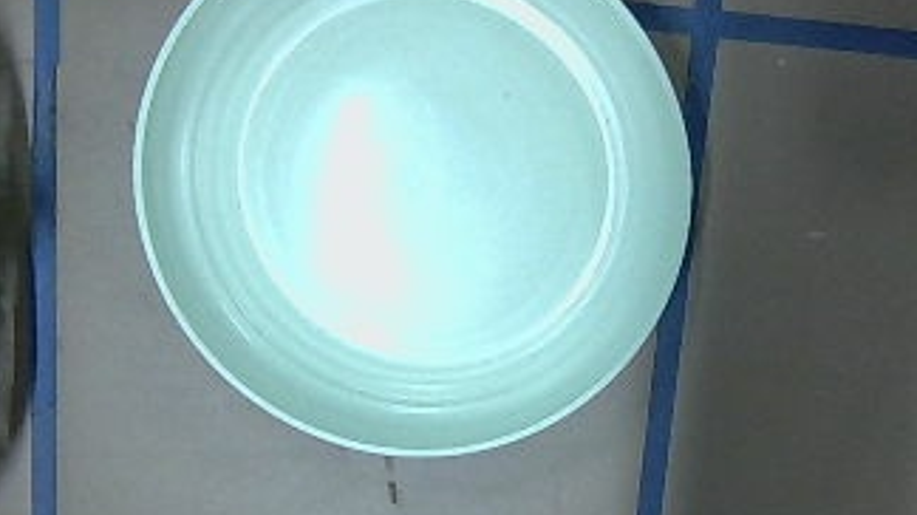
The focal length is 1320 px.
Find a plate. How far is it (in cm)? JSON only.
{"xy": [414, 182], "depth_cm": 48.0}
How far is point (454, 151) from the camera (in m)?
0.477
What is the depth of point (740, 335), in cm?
50.1
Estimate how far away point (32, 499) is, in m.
0.516
